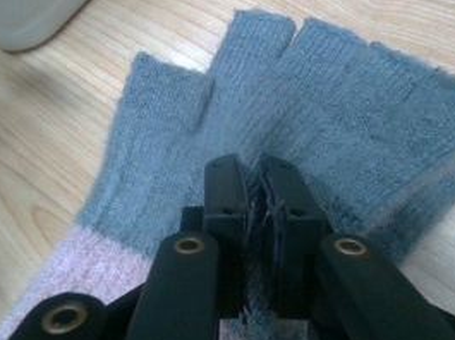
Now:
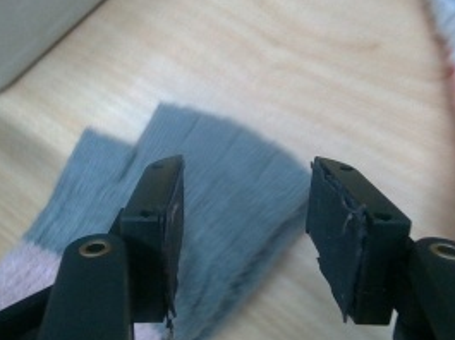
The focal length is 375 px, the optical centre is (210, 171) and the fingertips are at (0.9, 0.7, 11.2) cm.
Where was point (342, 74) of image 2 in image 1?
out of view
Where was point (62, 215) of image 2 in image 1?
[124, 187]
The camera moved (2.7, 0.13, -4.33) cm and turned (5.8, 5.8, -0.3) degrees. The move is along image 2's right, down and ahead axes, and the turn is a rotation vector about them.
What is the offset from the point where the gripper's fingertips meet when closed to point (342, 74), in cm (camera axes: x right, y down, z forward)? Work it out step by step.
Match in image 1: out of view, so can't triangulate
Depth ~ 22.2 cm
Right of the camera = (x - centre x) * depth / focal length = (342 - 210) * 22.2 / 375 = 7.8 cm
Down from the camera = (y - centre y) * depth / focal length = (74 - 171) * 22.2 / 375 = -5.7 cm
From the fingertips = (right, down, depth) - fingertips = (7.8, -5.7, 22.2) - (0.9, 0.7, 11.2) = (6.9, -6.4, 11.0) cm
Between the fingers? no
